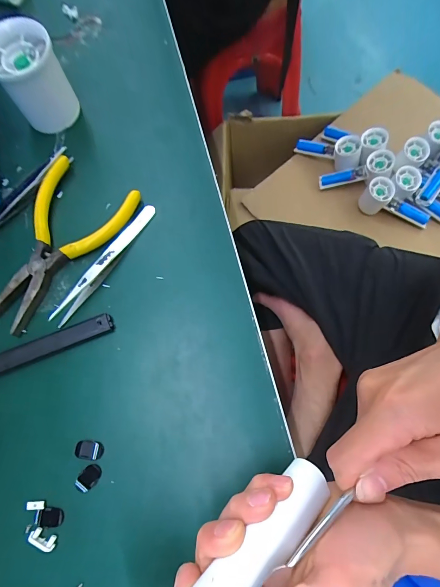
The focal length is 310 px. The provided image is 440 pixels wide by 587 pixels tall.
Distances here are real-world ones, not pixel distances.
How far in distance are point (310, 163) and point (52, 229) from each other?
69.7 cm

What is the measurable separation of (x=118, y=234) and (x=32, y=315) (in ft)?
0.315

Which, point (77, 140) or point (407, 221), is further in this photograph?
point (407, 221)

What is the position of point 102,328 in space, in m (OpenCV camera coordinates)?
(-0.092, 0.031, 0.242)

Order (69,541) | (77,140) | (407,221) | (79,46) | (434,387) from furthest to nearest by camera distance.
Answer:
1. (407,221)
2. (79,46)
3. (77,140)
4. (69,541)
5. (434,387)

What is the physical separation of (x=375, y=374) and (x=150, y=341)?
0.163m

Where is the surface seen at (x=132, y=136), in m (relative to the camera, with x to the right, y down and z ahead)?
(-0.081, -0.139, 0.325)

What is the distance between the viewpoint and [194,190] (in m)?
0.294

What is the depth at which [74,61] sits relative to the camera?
35.4 centimetres

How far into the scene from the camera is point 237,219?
0.824m

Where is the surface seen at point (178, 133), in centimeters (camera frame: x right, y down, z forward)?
(-3.7, -14.0, 32.0)

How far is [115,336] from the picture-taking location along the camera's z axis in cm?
24.6

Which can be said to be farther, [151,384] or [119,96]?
[119,96]

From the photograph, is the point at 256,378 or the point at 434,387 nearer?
the point at 434,387

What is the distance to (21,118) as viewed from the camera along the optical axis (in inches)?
12.51

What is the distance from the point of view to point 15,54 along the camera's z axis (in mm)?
298

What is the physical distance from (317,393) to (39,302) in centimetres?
38.0

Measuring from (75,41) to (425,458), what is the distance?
462 mm

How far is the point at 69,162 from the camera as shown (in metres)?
0.311

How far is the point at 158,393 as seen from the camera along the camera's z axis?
0.232 metres

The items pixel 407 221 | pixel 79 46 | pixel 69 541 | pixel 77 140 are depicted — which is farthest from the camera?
pixel 407 221

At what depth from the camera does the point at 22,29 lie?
0.970 ft

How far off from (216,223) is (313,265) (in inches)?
11.14
